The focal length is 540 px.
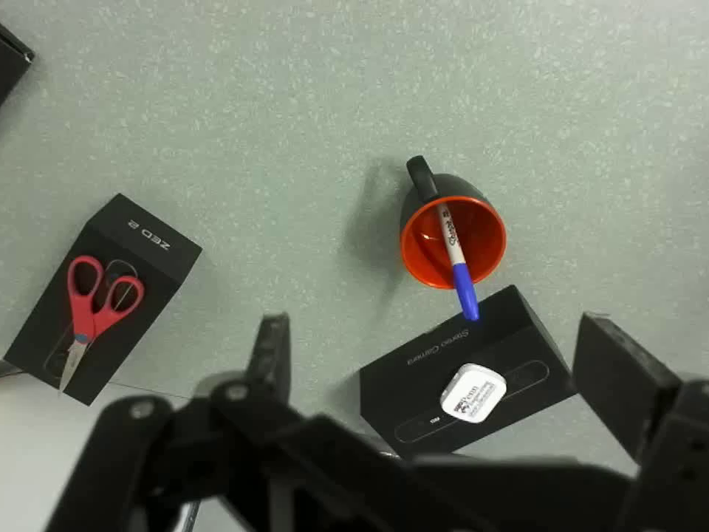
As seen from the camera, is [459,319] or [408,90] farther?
[459,319]

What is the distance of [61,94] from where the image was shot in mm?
493

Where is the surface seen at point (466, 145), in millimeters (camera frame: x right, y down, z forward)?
(104, -113, 514)

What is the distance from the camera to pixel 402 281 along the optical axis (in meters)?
0.59

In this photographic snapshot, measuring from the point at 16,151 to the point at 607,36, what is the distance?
55.3 centimetres

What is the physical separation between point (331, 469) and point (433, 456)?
1.790 feet

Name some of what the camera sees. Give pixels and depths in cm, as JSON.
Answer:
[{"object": "black cup", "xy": [441, 188], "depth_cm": 47.3}, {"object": "marker", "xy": [459, 270], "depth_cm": 47.7}]

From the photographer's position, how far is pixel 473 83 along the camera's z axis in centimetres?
48.7

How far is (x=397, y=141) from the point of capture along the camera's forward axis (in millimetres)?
513

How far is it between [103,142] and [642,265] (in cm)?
55.4

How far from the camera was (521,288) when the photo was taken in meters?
0.59

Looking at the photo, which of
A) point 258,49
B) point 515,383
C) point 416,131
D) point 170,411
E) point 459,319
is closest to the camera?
point 170,411

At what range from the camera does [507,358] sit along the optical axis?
53.5 centimetres

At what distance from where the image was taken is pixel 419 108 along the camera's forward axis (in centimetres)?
49.8

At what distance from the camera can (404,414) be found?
1.869 feet

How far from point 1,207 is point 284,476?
23.10 inches

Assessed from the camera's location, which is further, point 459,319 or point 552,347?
point 459,319

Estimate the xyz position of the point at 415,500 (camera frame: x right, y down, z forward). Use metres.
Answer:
(0.008, 0.033, 0.076)
